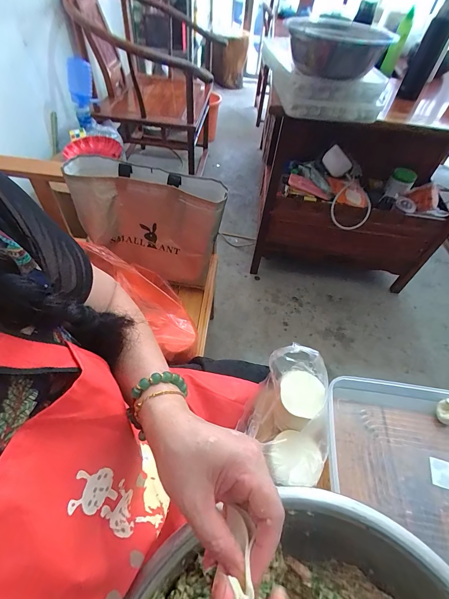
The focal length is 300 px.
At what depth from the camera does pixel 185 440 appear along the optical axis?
0.22 m

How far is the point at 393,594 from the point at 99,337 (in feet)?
1.41

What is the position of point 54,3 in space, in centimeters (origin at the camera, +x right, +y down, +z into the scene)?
(-68.7, -119.8, 119.5)

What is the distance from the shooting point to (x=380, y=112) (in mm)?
764

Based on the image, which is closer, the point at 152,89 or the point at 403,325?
the point at 403,325

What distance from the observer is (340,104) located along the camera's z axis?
730 millimetres

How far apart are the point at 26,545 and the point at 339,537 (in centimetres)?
32.0

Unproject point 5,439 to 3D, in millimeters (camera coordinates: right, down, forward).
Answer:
(-131, 83, 176)

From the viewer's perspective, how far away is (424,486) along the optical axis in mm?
440

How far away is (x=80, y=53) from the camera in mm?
1291

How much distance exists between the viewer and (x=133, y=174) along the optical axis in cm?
75.0

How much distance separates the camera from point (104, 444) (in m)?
0.25

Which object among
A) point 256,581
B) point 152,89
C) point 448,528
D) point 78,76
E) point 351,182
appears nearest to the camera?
point 256,581

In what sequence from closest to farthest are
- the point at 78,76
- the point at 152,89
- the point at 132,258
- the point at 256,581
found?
the point at 256,581 < the point at 132,258 < the point at 78,76 < the point at 152,89

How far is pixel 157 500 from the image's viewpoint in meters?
0.34

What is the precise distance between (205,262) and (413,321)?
1.08 metres

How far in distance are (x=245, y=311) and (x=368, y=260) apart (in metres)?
0.56

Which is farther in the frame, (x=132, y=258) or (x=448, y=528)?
(x=132, y=258)

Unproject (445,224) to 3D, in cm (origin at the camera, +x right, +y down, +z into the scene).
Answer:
(82.3, -28.0, 110.0)

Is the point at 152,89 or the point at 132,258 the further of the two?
the point at 152,89

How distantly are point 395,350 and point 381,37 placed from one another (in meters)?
1.04

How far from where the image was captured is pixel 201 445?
220 mm

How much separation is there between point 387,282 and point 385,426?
1018 mm
